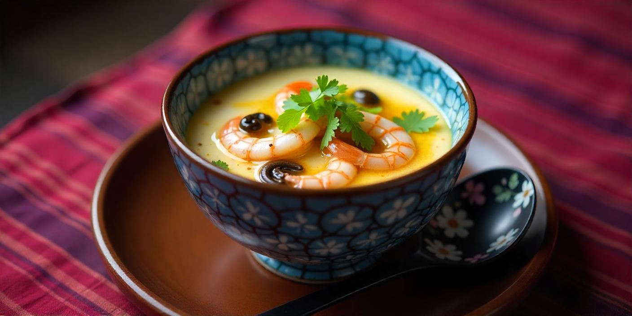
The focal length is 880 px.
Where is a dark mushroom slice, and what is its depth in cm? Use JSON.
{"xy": [278, 170], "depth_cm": 32.7}
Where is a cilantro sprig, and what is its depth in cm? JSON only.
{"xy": [326, 108], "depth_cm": 34.6}
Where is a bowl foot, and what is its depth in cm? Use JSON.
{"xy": [313, 269], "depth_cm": 34.9}
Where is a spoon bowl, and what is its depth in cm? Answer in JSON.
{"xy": [480, 218], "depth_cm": 37.1}
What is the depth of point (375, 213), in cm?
30.4
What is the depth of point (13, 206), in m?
0.40
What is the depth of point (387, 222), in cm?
30.9
